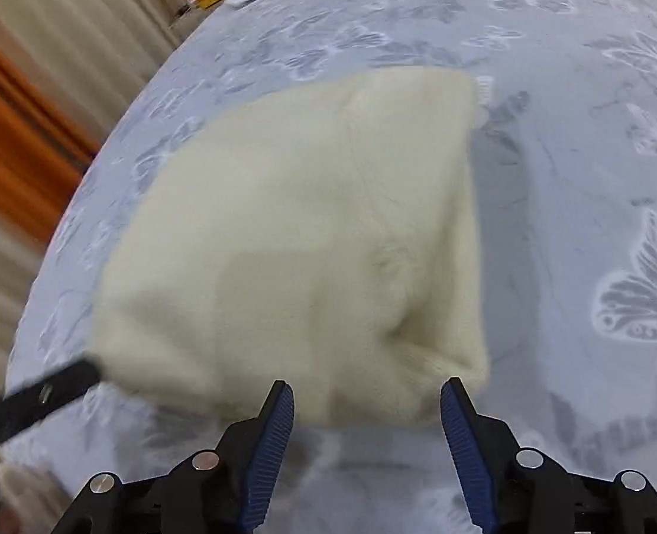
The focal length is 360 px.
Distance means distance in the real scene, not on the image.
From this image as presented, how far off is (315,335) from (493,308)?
0.098m

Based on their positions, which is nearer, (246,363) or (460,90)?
(246,363)

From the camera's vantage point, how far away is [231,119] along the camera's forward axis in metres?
0.266

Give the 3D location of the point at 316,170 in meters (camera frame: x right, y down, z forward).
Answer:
(-0.007, -0.051, 0.188)

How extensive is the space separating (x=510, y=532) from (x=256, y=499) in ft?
0.187

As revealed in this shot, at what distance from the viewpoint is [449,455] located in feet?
0.505

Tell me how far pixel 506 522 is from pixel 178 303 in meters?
0.171

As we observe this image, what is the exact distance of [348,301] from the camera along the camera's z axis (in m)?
0.151

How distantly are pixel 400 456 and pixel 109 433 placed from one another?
253 mm

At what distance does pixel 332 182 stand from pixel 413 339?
3.39 inches

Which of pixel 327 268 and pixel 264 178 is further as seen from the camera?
pixel 264 178

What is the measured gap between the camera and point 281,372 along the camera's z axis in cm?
15.7

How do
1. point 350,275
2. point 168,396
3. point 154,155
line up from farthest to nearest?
point 154,155 → point 168,396 → point 350,275

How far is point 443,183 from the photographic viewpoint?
0.165 m

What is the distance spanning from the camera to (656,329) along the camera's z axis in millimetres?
133

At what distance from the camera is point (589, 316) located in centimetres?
15.5

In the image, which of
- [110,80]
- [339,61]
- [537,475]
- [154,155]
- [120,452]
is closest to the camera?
[537,475]

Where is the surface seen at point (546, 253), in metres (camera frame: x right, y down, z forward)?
(0.124, -0.010, 0.183)

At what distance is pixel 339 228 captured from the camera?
0.546ft

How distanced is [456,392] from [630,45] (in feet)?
1.398

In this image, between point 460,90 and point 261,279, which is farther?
point 460,90

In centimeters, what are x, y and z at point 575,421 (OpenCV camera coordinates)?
(11.6, 7.2, 13.4)

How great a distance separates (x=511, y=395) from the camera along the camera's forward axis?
6.11 inches
